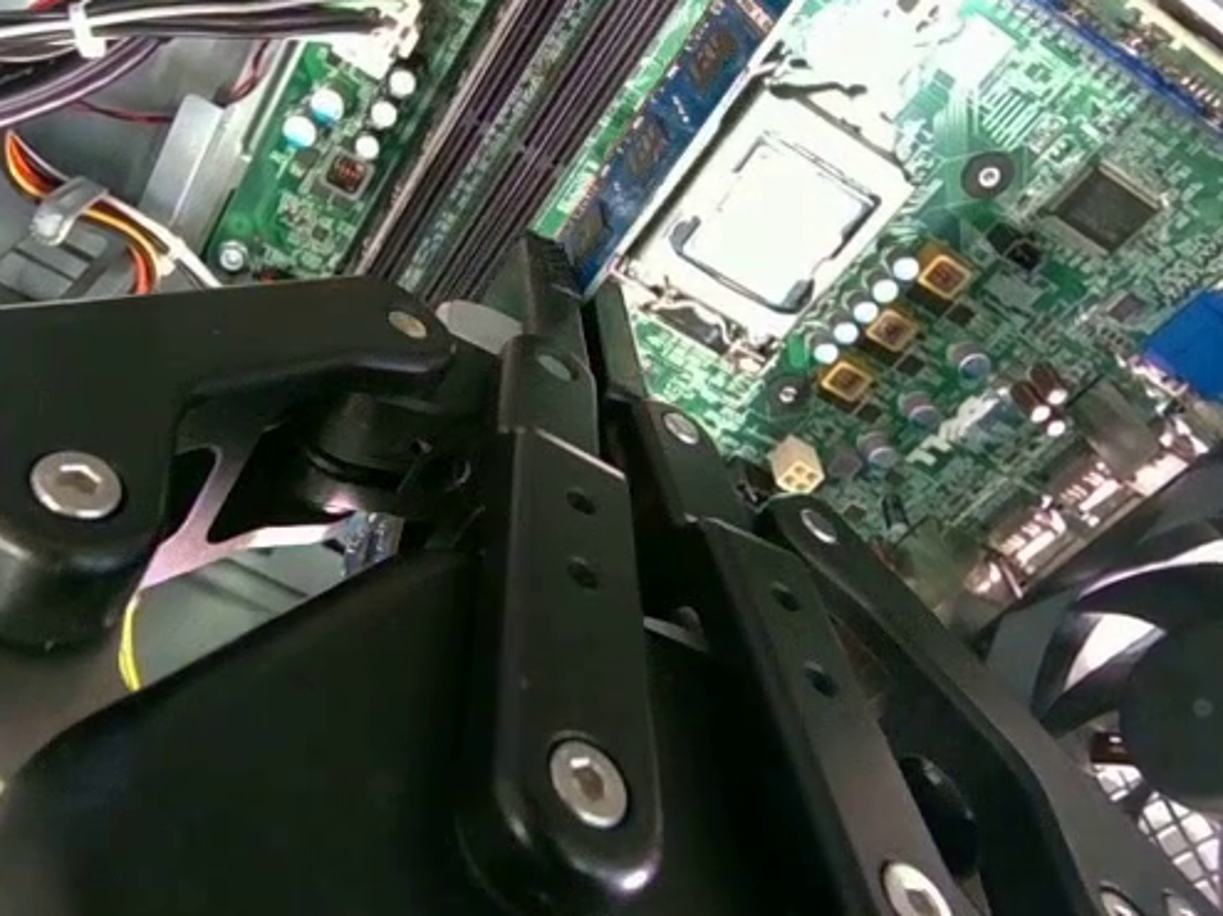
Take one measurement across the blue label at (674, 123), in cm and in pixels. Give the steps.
Physical size ≈ 1.5 cm
Edges: (644, 102), (695, 137)
Size in pixels = sqrt((695 - 644)^2 + (137 - 102)^2) = 62 px
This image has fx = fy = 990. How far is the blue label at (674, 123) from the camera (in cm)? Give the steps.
Depth = focal length * physical size / size in pixels = 990 * 1.5 / 62 = 24.0 cm
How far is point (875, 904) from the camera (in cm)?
6.4
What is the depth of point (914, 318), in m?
0.252
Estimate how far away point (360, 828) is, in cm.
6.3
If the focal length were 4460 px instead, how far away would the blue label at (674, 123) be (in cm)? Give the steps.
Depth = focal length * physical size / size in pixels = 4460 * 1.5 / 62 = 107.9 cm
